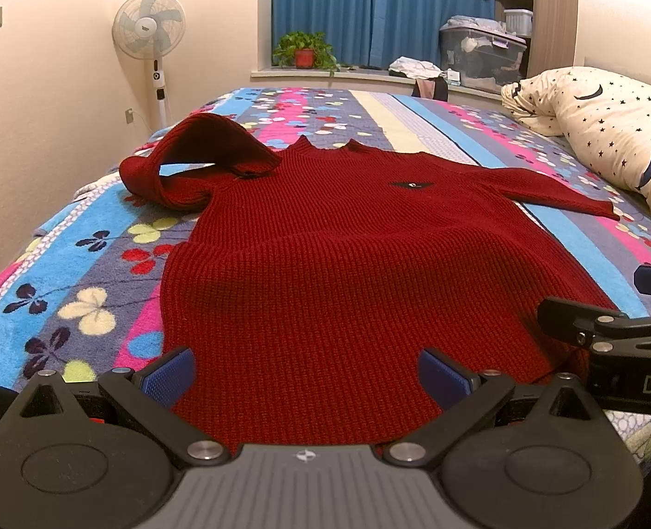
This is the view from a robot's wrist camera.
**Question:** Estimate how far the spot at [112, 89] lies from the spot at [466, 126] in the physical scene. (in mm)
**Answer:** 1802

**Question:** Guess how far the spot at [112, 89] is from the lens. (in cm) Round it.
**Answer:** 148

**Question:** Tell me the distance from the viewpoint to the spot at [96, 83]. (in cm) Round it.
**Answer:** 133

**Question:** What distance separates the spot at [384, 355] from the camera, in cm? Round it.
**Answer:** 26

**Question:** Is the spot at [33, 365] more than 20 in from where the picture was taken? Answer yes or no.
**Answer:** no

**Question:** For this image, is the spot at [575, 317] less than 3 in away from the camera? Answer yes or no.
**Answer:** no

